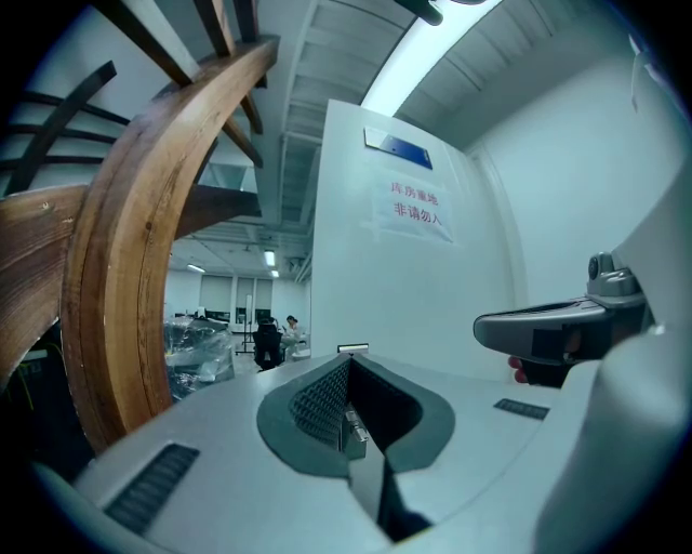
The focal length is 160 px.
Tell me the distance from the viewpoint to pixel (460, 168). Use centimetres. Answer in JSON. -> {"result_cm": 59.6}
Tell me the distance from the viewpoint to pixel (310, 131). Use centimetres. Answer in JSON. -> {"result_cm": 104.8}
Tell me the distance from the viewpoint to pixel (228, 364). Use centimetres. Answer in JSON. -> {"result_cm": 74.5}
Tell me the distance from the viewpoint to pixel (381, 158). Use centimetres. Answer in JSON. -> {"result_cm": 44.8}
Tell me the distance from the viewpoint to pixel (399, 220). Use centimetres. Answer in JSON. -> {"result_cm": 42.3}
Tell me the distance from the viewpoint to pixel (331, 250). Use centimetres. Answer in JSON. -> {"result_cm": 35.5}
